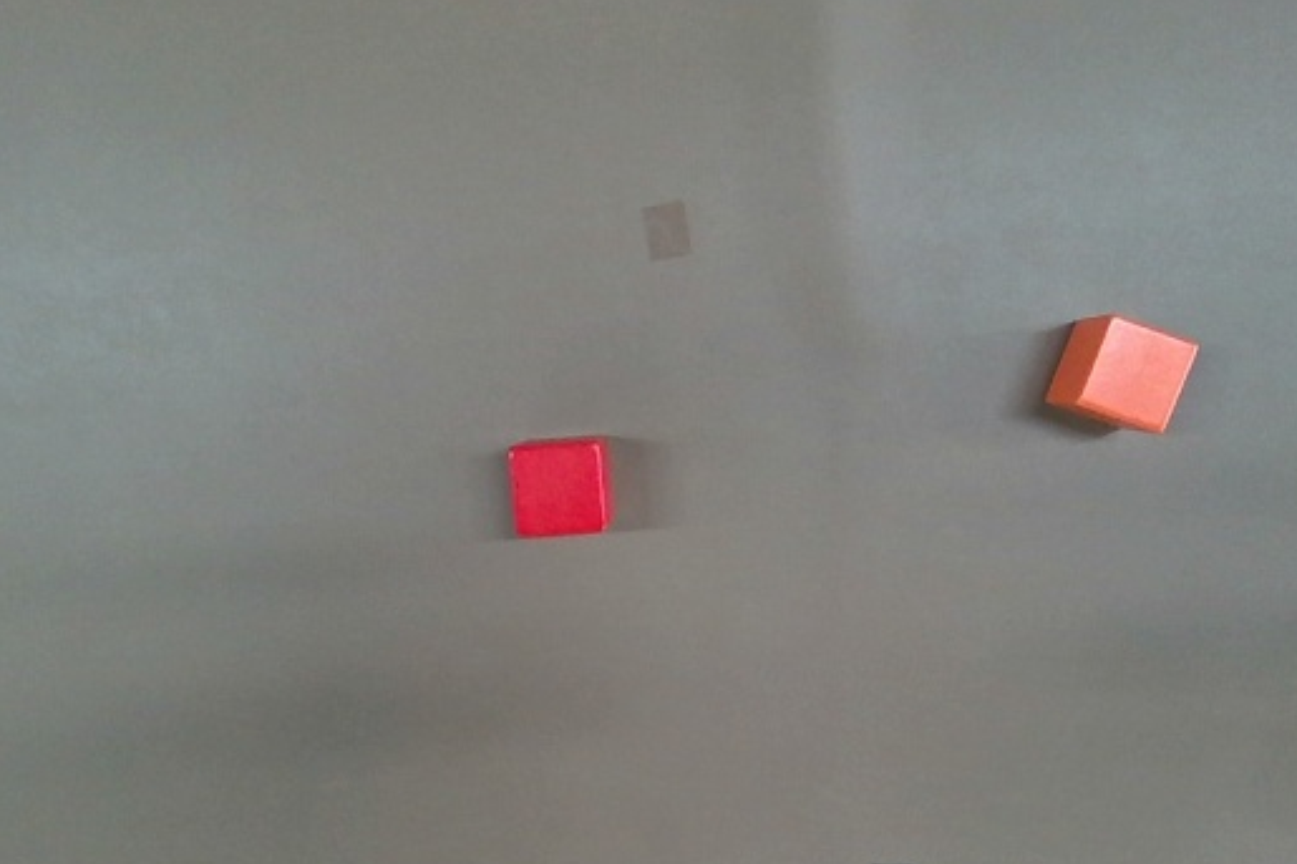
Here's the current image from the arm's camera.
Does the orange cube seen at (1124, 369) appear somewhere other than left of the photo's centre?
Yes.

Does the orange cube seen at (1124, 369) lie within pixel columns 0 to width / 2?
No.

